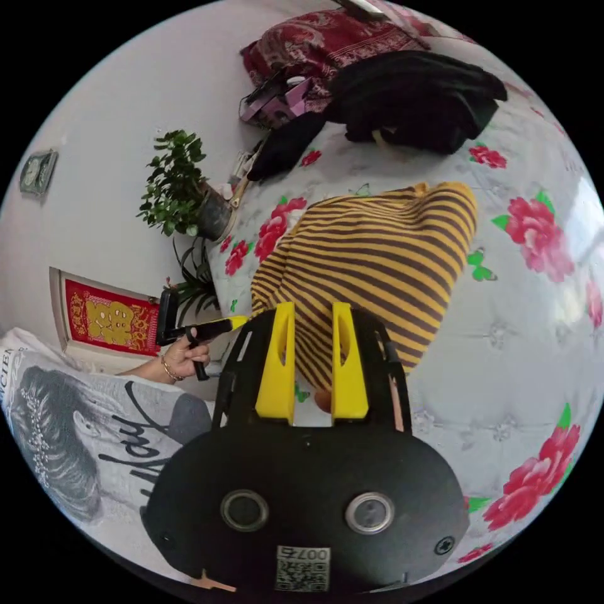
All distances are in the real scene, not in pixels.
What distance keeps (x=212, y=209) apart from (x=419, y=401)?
0.94 m

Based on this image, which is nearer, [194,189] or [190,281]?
[194,189]

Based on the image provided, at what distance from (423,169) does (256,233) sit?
1.809ft

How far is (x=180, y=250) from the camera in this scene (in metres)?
1.08

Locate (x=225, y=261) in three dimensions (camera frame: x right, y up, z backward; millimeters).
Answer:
(-339, 203, -713)

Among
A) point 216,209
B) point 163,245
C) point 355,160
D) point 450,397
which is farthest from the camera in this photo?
point 163,245

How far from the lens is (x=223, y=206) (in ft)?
2.39

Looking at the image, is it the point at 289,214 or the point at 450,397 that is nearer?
the point at 450,397

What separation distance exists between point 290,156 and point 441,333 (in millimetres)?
737

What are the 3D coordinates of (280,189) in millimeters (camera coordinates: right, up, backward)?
(-86, 451, -579)

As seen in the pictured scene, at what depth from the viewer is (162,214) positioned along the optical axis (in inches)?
18.09

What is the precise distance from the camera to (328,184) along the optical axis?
1.380 ft

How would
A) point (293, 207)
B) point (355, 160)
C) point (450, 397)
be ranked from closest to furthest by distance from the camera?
point (450, 397)
point (355, 160)
point (293, 207)

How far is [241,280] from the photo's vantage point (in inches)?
22.86

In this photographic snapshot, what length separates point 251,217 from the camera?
0.66m

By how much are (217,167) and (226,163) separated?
0.231ft

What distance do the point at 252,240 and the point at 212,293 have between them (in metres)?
0.91

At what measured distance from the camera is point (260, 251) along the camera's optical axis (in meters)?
0.55

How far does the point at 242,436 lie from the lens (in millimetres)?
47

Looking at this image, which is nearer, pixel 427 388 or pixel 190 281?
pixel 427 388

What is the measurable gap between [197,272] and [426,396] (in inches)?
50.19

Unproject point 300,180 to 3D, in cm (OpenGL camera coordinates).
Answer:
(-0.9, 43.6, -51.2)

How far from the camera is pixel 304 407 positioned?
30.3cm
